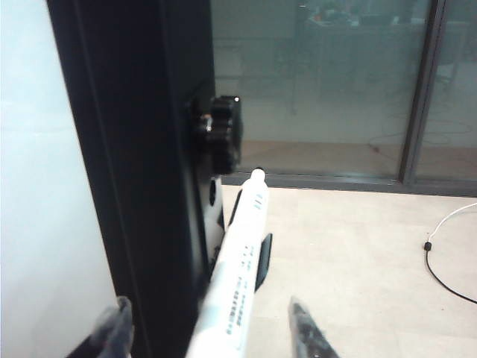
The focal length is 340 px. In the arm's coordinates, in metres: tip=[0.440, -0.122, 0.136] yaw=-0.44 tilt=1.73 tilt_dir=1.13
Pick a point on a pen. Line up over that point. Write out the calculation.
Pen: at (237, 277)
Going straight down, the gripper lands at: (211, 309)
Offset right in the image ~ 0.006 m
Offset up in the image ~ 0.013 m
Image right, in the arm's axes = (cos(yaw), sin(yaw)) = (cos(-0.44), sin(-0.44)) = (0.905, -0.426)
Image up, in the arm's axes = (-sin(yaw), cos(yaw)) = (0.426, 0.905)
Move = offset right * image right + offset up * image up = 0.006 * (0.905, -0.426) + 0.013 * (0.426, 0.905) = (0.011, 0.009) m
New position = tip + move = (0.440, -0.122) + (0.011, 0.009) = (0.451, -0.113) m
Length of the move = sqrt(0.011**2 + 0.009**2) = 0.014 m
Lined up already (within 0.02 m)? 0.014 < 0.02, so yes
